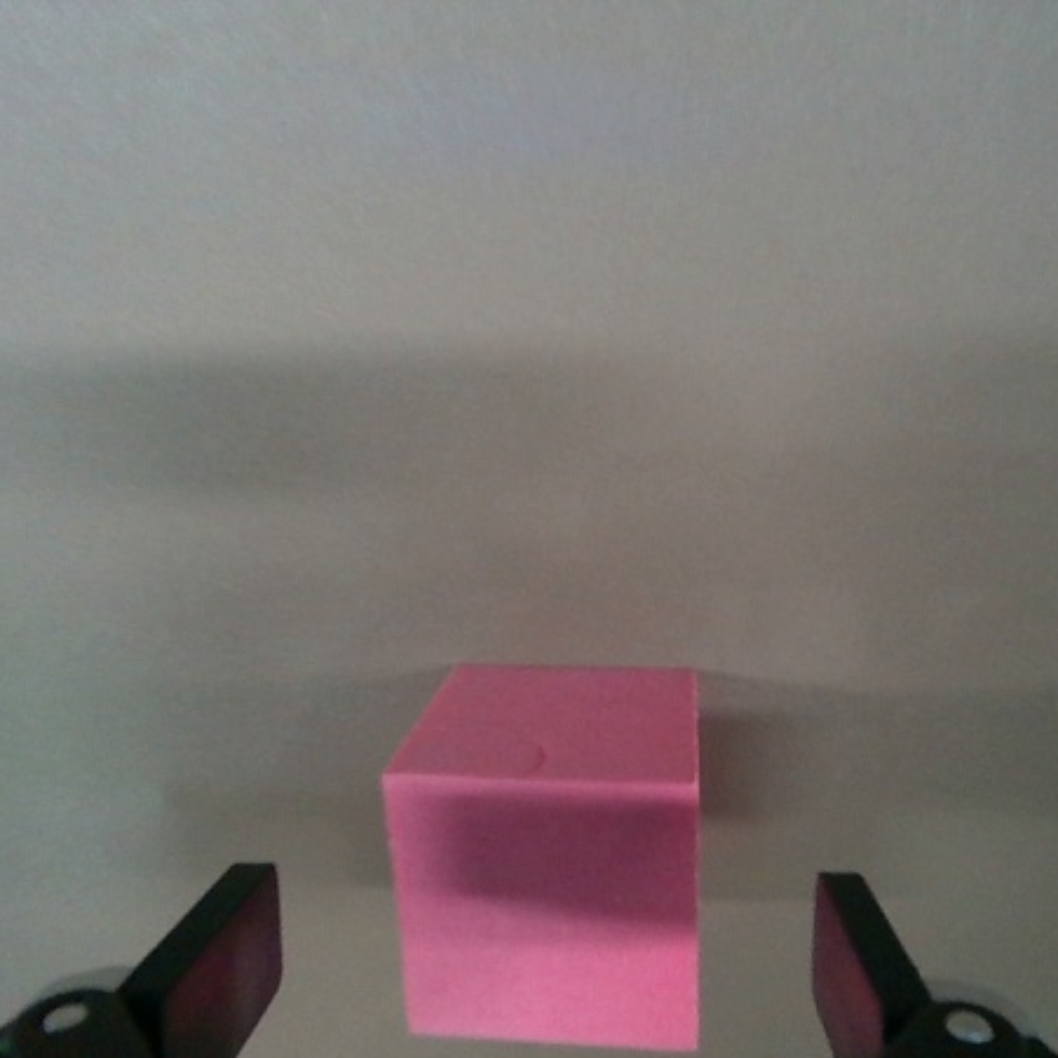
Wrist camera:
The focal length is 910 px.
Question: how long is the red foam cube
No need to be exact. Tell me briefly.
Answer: About 0.08 metres, I think.

